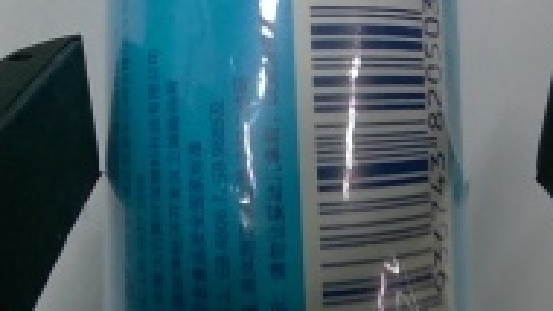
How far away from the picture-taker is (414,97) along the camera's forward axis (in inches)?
3.45

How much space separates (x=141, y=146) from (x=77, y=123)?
0.01 m

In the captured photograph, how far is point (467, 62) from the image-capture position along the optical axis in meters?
0.14

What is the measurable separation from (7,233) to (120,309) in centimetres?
2.3

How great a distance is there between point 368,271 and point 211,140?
0.089 ft

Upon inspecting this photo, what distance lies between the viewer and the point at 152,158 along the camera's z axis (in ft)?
0.29

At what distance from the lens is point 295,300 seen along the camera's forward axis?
0.275ft

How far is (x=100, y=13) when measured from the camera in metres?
0.14

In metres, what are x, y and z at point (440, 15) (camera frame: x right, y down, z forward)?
(0.024, -0.021, 0.091)

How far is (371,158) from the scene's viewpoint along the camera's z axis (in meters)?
0.09

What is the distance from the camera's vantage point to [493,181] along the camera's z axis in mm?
143

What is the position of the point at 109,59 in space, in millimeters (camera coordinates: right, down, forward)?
(-23, -13, 87)

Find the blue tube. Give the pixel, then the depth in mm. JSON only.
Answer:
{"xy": [277, 36], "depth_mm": 82}

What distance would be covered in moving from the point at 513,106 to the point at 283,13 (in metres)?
0.08

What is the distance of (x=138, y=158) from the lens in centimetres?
9.0
